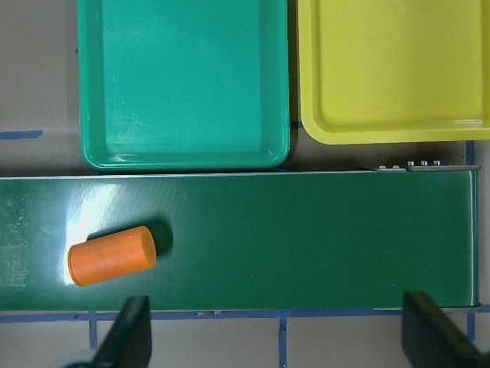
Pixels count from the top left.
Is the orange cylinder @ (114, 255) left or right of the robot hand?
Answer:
left
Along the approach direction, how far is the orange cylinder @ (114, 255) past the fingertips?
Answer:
about 11 inches
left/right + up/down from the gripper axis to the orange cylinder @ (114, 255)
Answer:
left 6 inches / down 3 inches
